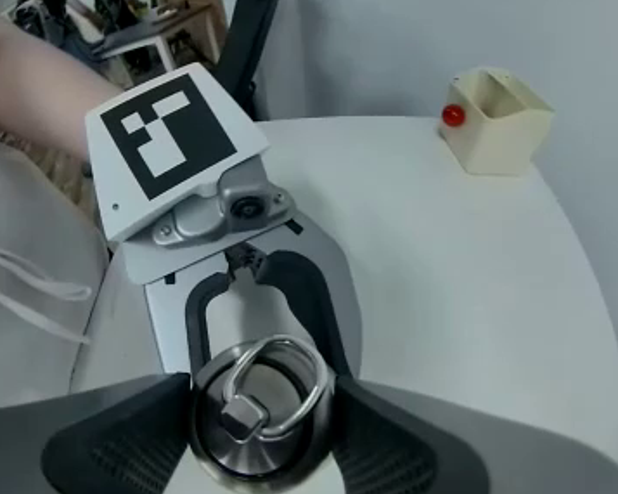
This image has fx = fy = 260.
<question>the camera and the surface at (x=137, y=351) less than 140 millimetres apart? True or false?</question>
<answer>false</answer>
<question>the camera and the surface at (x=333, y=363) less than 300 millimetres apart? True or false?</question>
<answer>true</answer>
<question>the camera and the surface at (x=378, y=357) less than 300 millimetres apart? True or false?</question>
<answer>true</answer>
